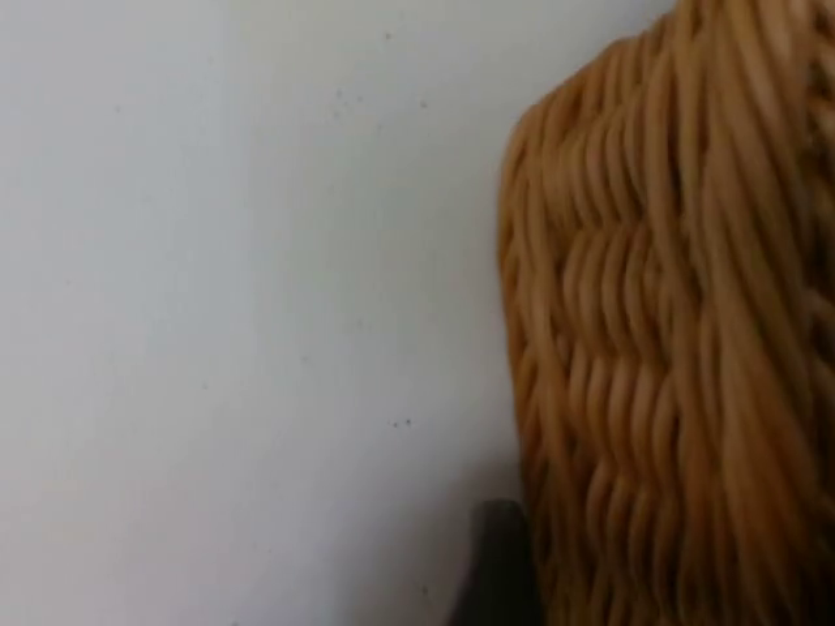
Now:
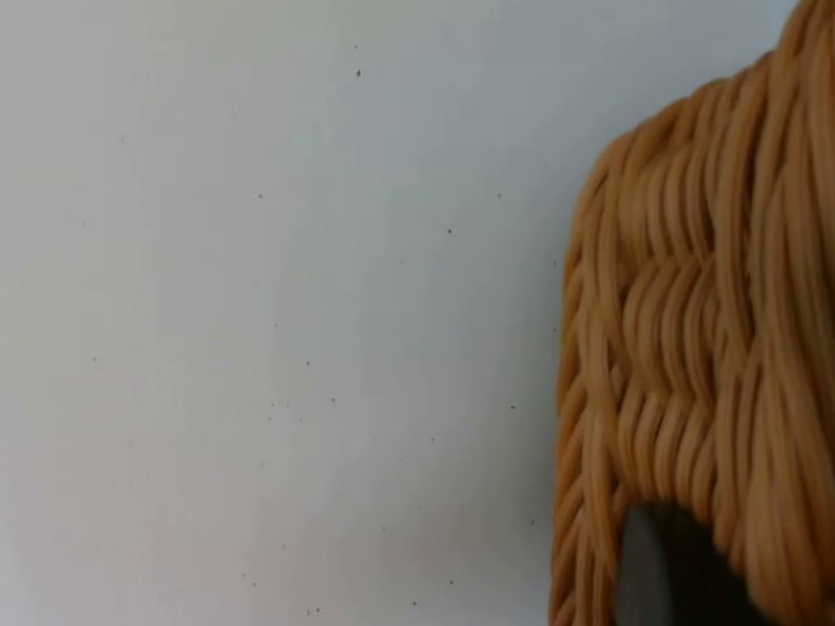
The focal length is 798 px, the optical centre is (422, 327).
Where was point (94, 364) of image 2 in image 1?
out of view
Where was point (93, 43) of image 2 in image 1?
out of view
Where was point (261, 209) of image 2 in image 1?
out of view
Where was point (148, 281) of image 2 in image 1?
out of view
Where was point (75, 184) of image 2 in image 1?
out of view
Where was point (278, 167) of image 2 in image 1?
out of view
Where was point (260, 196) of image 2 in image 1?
out of view
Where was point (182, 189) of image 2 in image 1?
out of view
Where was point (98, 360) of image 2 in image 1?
out of view
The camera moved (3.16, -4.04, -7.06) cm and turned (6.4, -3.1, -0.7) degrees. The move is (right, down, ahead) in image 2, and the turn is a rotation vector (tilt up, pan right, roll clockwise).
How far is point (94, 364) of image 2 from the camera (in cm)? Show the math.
Match in image 1: out of view, so can't triangulate
Estimated depth ~ 16.9 cm
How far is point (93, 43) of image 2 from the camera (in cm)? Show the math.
Match in image 1: out of view, so can't triangulate
Estimated depth ~ 16.9 cm
